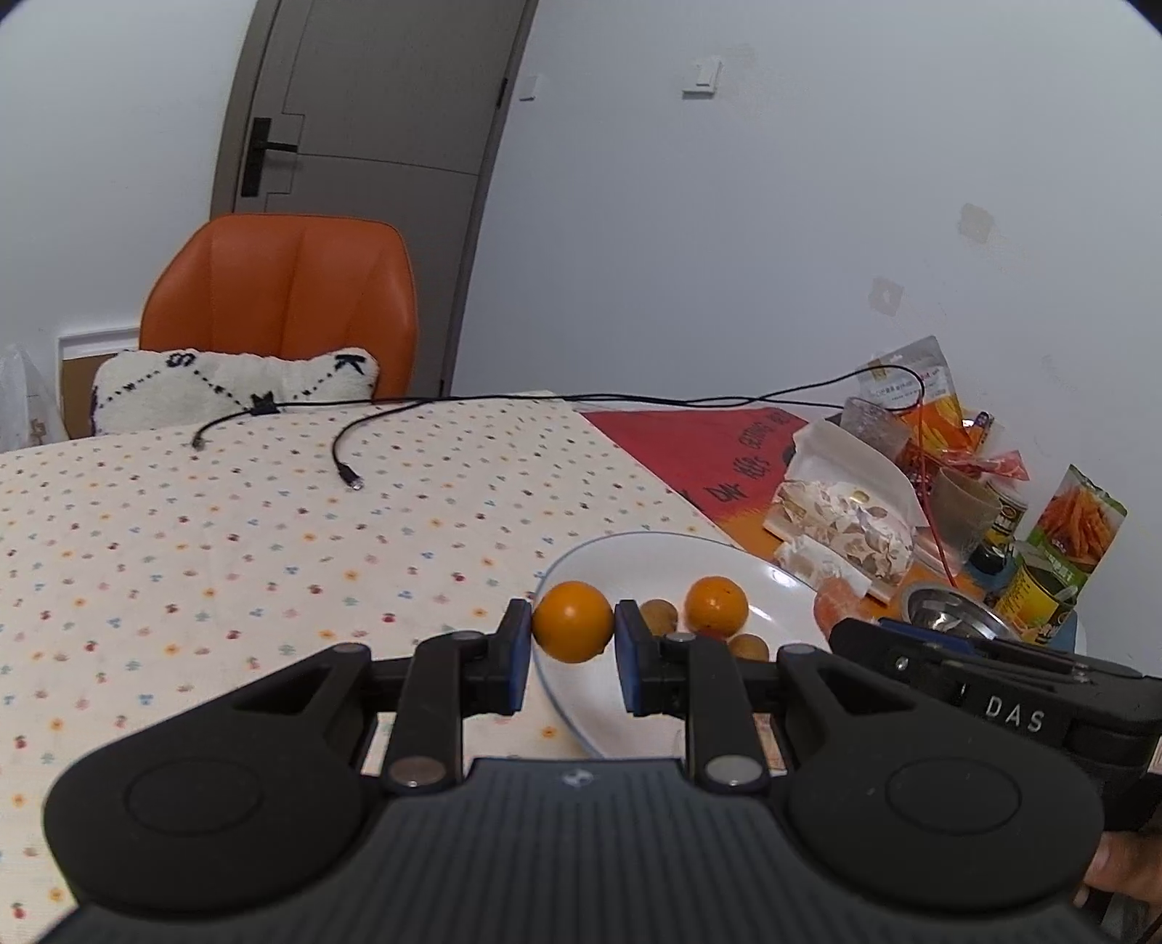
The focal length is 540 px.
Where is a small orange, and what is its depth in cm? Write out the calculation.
Location: (571, 617)
Edge pixels: (549, 655), (597, 590)
Apparent span = sqrt((597 - 549)**2 + (655 - 590)**2) = 81 px
Real span ~ 2.3 cm
Distance from the camera = focal length * real span / apparent span = 540 * 2.3 / 81 = 15.3 cm
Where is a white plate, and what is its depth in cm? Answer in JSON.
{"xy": [639, 565], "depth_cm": 33.2}
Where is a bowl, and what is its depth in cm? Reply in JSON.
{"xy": [937, 608], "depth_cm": 35.2}
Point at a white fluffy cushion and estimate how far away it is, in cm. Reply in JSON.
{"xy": [139, 388], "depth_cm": 57.3}
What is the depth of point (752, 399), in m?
0.946
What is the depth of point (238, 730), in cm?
5.9
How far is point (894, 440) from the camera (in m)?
0.469
